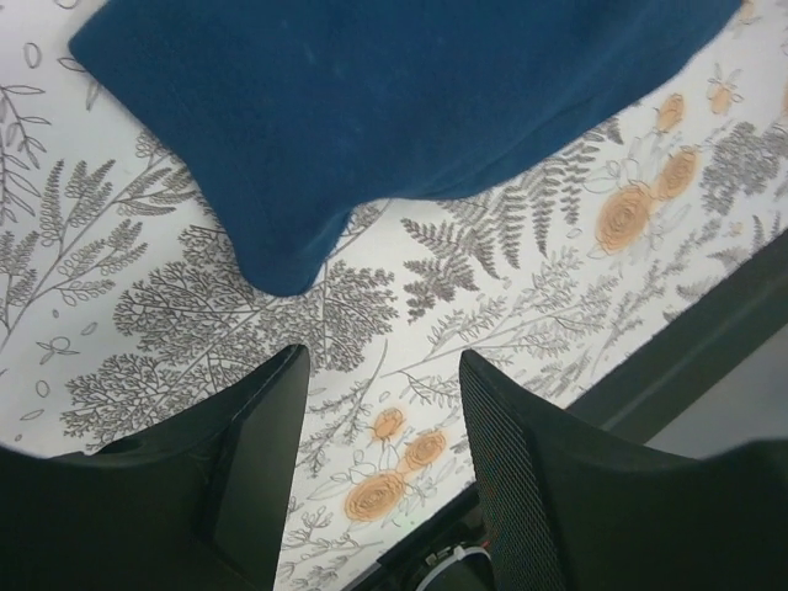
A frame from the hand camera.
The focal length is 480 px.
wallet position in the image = no wallet in this image
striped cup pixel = not visible
